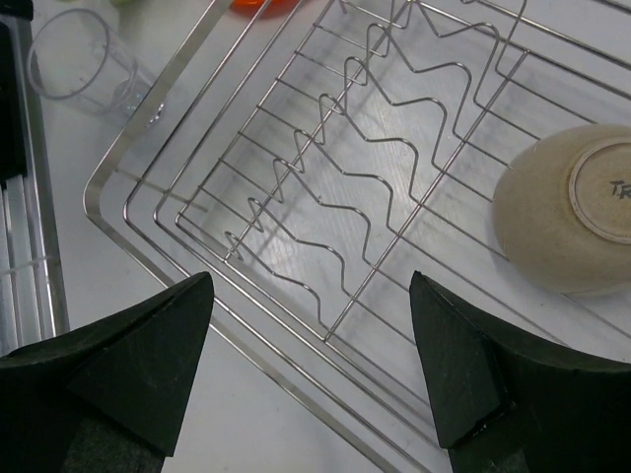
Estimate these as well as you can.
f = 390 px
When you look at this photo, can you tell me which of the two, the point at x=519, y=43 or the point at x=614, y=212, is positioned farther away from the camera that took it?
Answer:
Of the point at x=519, y=43 and the point at x=614, y=212, the one sitting further away is the point at x=519, y=43.
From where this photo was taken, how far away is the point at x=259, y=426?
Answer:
From the viewpoint of this photo, the point at x=259, y=426 is 32.7 cm away.
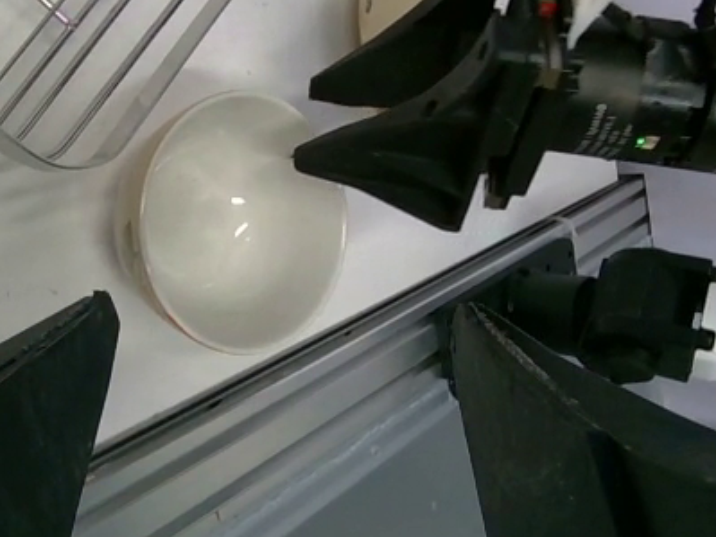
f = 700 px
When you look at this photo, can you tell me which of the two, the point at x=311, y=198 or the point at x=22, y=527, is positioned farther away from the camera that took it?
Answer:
Of the point at x=311, y=198 and the point at x=22, y=527, the one sitting further away is the point at x=311, y=198.
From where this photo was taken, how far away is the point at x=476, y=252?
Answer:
From the viewpoint of this photo, the point at x=476, y=252 is 55.6 cm away.
